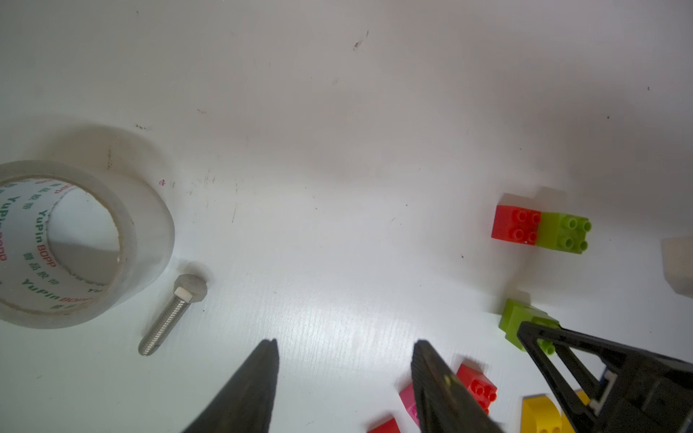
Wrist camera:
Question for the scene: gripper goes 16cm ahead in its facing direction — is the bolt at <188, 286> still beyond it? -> no
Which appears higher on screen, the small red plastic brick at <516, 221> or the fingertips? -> the small red plastic brick at <516, 221>
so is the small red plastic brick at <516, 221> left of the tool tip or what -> no
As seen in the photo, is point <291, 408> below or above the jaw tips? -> below
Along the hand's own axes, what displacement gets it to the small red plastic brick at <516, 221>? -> right by 16.4cm, down by 2.1cm and forward by 14.2cm
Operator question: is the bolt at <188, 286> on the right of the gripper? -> no
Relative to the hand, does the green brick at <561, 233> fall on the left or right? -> right
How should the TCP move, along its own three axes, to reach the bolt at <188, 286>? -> left by 12.0cm, down by 4.1cm and forward by 8.0cm
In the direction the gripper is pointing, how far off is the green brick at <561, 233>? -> about 12.9cm
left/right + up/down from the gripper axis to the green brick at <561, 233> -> right by 19.9cm and down by 2.6cm
